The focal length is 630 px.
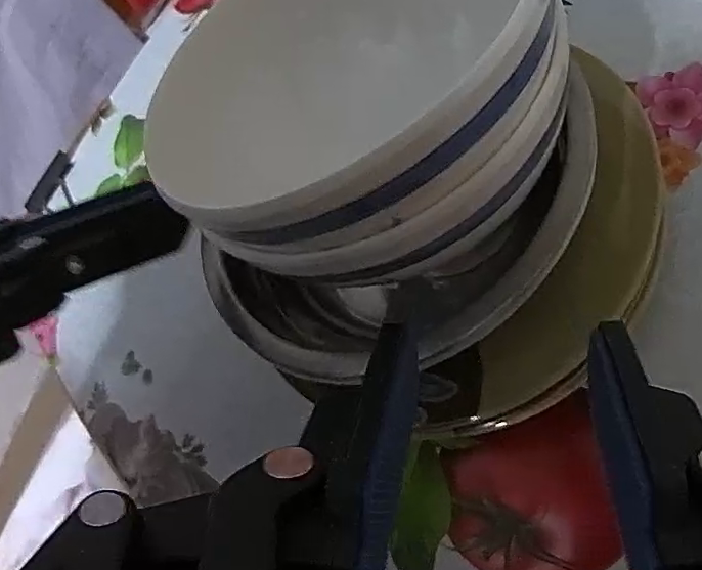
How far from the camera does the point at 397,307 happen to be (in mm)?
166

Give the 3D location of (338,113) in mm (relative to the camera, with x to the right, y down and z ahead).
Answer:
(-4, -42, 152)

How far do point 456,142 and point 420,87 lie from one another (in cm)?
3.8

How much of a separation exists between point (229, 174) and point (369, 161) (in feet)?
0.14

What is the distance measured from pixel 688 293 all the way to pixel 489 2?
0.11 metres

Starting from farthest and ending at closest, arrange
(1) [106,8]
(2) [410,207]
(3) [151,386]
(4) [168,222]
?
(1) [106,8], (3) [151,386], (4) [168,222], (2) [410,207]

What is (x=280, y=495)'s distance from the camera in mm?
81

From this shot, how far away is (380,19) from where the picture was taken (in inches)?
6.18

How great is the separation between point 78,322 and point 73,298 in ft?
0.07

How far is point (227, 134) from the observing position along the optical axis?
152 millimetres

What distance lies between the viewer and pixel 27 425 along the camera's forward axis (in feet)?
4.53

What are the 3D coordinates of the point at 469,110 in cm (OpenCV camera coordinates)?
(2.1, -3.1, 10.7)

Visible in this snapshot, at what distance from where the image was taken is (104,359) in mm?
304

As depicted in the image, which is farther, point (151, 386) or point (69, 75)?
point (69, 75)

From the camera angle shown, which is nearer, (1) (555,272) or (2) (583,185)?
(2) (583,185)

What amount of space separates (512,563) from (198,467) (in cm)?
13.2

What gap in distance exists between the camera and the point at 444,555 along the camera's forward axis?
0.616 ft

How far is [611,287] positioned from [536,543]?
82 millimetres

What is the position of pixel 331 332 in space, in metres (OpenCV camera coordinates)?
(-0.006, 0.014, 0.187)

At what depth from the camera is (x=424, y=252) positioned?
0.13m

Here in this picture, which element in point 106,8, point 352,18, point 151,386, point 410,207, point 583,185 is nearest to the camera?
point 410,207

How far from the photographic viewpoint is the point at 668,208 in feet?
0.62

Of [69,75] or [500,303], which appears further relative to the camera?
[69,75]
